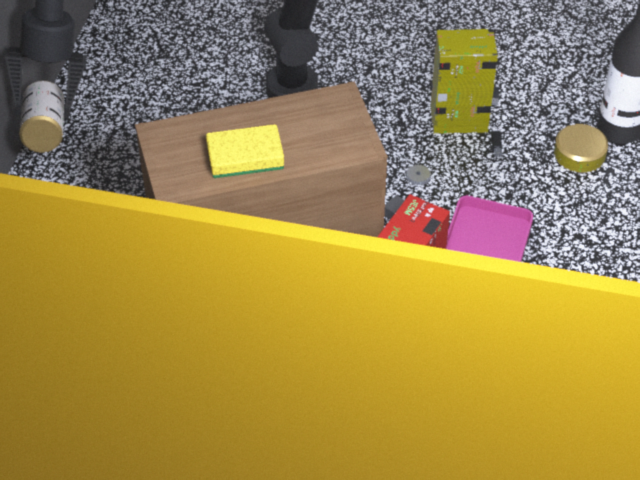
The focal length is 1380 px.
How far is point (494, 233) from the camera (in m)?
2.18
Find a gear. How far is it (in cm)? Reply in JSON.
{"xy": [418, 174], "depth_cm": 226.4}
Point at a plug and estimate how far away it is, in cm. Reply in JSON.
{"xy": [496, 143], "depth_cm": 229.1}
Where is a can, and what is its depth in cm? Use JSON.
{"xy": [580, 148], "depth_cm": 225.3}
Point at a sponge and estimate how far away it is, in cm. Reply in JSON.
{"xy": [245, 151], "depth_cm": 186.2}
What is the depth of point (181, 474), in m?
2.00
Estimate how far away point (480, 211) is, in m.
2.21
